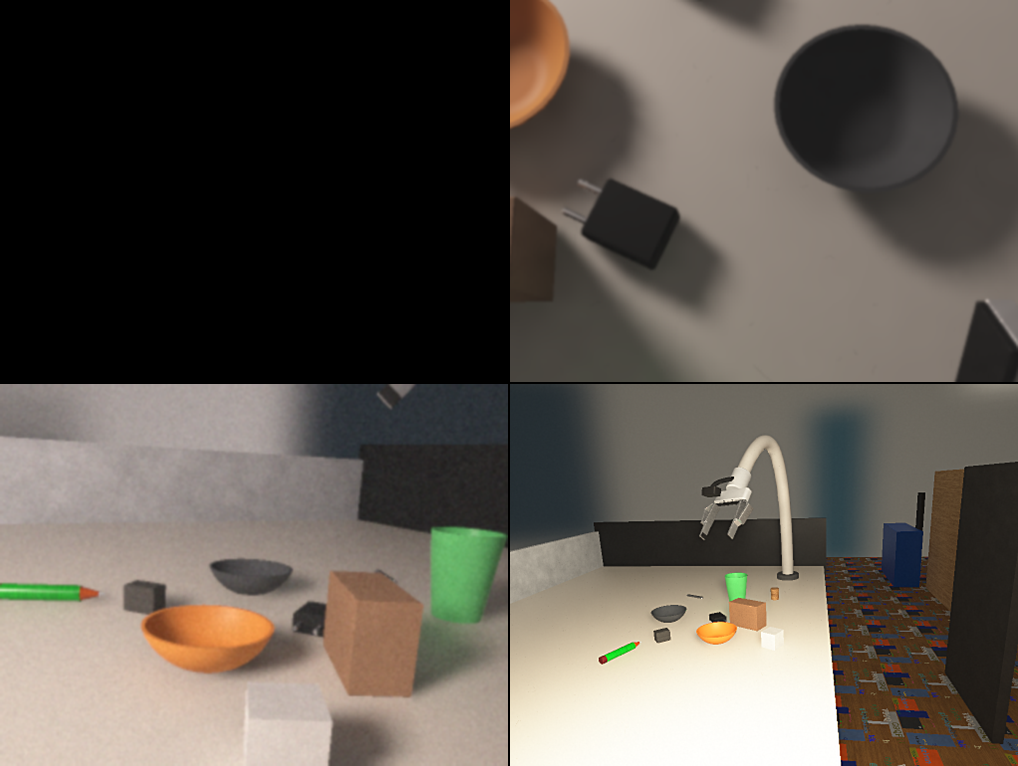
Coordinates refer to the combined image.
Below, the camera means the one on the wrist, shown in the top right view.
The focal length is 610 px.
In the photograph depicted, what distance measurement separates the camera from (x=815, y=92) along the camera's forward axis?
0.371 metres

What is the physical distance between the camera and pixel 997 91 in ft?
1.250

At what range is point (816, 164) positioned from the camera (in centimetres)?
34.9

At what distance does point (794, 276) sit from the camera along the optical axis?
13.68 inches

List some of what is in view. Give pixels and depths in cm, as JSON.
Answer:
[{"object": "bowl", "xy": [865, 108], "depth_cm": 37.2}, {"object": "charger", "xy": [628, 222], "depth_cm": 33.3}]

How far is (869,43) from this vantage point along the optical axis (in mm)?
365

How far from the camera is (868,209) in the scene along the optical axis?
0.359 metres

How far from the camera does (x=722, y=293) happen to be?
1.127ft

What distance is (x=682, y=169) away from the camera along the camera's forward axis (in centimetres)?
36.3
